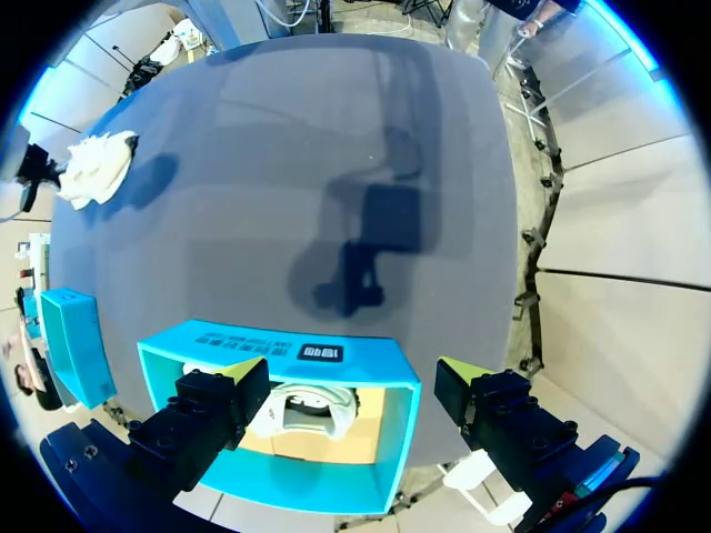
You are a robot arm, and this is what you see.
Looking through the camera, the spot at [517, 172] is about 43.9 inches away.
Relative to the camera, the spot at [232, 92] sits at a depth of 12.9 inches.
The spot at [408, 322] sits 14.2 inches from the camera.
Measured from the camera, the spot at [336, 251] is 13.8 inches away.
From where the picture was taken, the spot at [327, 149] is about 13.5 inches away.
The depth of the spot at [447, 453] is 15.0 inches.
The spot at [448, 260] appears at a camera distance of 14.1 inches.
